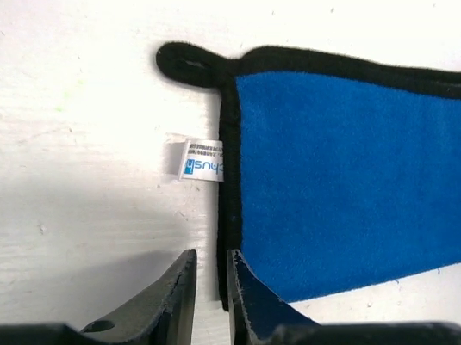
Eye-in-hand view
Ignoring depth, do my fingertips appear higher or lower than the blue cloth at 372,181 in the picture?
In the picture, the fingertips appear lower than the blue cloth at 372,181.
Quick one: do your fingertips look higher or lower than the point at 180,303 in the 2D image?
In the 2D image, the fingertips appear higher than the point at 180,303.
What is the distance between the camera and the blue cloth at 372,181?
8.8 inches, roughly.
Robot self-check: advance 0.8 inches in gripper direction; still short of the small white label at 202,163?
Yep
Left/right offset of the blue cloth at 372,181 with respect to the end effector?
About 4.1 inches right, I think.
